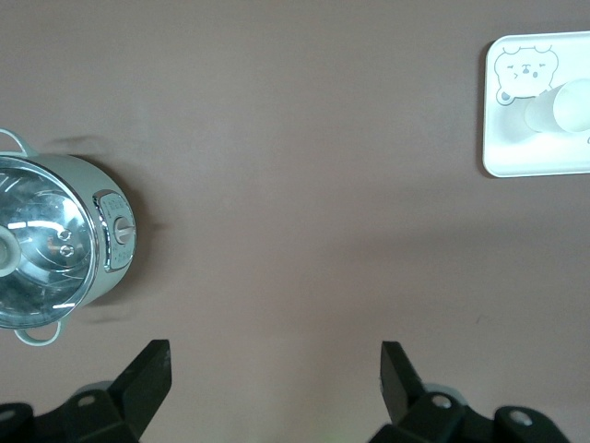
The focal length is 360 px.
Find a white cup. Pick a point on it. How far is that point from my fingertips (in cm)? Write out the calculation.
Where the fingertips would meet: at (275, 360), depth ~ 16.4 cm
White cup: at (560, 110), depth ~ 50.8 cm
Ahead = object depth - fingertip depth = 50.8 - 16.4 = 34.4 cm
Right of the fingertips ~ 38.6 cm
Down from the fingertips ~ -22.7 cm
Distance = sqrt(ahead**2 + right**2 + down**2) = sqrt(34.4**2 + 38.6**2 + (-22.7)**2) = 56.5 cm
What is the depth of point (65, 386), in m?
0.664
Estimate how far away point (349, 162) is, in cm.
59.9
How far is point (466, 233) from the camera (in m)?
0.619
